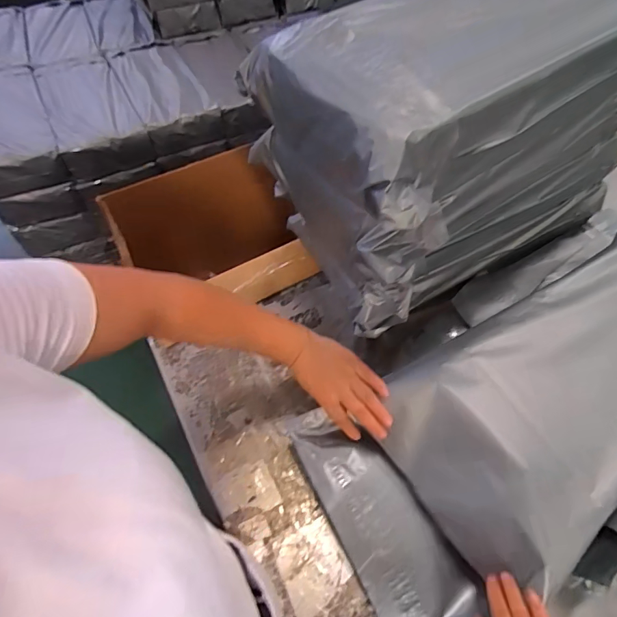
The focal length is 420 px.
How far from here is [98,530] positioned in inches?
10.65

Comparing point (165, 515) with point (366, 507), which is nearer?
point (165, 515)

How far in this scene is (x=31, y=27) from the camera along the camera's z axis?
4.518 feet

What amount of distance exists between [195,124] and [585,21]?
1.036m

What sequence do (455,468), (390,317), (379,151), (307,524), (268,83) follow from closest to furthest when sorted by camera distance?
1. (379,151)
2. (268,83)
3. (455,468)
4. (307,524)
5. (390,317)

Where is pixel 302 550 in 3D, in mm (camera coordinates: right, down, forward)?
(-1, 286, 562)

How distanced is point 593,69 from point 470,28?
0.570 feet

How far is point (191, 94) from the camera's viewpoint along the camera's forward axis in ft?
4.044

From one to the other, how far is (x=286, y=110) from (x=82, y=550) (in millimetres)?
396

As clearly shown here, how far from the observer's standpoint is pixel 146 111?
1233 mm

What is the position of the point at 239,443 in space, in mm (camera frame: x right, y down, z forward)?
(-88, 181, 635)

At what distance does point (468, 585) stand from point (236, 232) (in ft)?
2.774

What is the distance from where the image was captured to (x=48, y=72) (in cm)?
132.9

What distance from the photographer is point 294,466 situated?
0.616 metres

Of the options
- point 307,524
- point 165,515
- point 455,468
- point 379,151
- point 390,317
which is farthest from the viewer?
point 390,317

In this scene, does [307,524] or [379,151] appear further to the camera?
[307,524]

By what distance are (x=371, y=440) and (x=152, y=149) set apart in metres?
1.027

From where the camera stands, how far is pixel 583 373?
515 millimetres

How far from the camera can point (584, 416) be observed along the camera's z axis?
1.613ft

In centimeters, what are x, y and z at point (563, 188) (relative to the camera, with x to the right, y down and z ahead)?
(43.0, -20.2, 64.3)

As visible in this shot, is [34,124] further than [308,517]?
Yes

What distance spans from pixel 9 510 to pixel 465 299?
0.634m

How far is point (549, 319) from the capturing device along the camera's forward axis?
56.6 centimetres
